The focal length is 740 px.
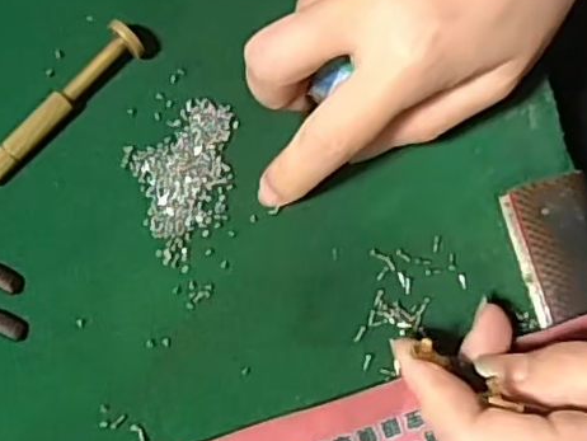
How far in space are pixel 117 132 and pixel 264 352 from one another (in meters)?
0.10

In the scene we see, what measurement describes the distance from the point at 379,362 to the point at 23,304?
12.6cm

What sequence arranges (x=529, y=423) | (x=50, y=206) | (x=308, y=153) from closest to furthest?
(x=529, y=423) → (x=308, y=153) → (x=50, y=206)

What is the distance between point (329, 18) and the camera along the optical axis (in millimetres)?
225

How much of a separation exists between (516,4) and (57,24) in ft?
0.53

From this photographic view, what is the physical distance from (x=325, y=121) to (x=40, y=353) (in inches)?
4.95

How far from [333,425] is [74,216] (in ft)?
0.38

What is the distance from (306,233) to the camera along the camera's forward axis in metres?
0.27

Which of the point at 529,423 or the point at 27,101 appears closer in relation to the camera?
the point at 529,423

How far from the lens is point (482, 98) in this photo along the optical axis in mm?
246

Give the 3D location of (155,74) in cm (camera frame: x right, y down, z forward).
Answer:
(-5.2, -5.4, 27.4)

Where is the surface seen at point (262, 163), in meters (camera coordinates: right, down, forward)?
(-0.012, -0.021, 0.270)

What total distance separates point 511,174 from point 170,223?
0.411 feet

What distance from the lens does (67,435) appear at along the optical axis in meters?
0.24

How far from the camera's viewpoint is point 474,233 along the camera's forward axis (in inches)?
10.79

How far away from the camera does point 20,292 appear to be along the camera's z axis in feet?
0.83

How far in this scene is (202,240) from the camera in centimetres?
26.3

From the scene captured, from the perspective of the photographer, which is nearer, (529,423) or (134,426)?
(529,423)

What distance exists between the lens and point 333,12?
22.4 centimetres

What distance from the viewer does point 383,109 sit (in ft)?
0.75

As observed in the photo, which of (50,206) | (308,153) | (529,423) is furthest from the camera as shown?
(50,206)

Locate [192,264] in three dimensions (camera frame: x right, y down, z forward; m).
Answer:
(-0.036, 0.016, 0.261)

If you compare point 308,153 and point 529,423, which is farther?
point 308,153
